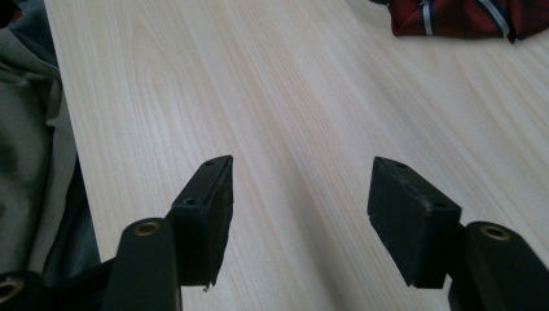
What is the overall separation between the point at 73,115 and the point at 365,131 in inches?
8.16

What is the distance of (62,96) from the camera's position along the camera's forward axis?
0.909 feet

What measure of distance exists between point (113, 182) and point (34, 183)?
0.401ft

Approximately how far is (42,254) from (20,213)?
42mm

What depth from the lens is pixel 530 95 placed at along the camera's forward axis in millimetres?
166

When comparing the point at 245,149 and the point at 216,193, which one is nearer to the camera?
the point at 216,193

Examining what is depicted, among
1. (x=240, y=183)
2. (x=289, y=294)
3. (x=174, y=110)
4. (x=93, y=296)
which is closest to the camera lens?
(x=93, y=296)

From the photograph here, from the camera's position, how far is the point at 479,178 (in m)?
0.157

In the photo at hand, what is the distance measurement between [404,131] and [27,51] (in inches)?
14.41

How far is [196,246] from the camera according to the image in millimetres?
72

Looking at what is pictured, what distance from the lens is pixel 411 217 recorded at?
0.076 meters

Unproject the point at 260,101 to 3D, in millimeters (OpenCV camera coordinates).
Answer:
(-9, -36, 188)

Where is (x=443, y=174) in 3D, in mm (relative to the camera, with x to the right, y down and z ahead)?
(97, 11, 160)

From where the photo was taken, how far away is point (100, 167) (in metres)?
0.191

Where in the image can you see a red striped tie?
(459, 16)

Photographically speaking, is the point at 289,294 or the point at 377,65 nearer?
the point at 289,294

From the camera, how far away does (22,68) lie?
0.967 ft

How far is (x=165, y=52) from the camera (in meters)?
0.210
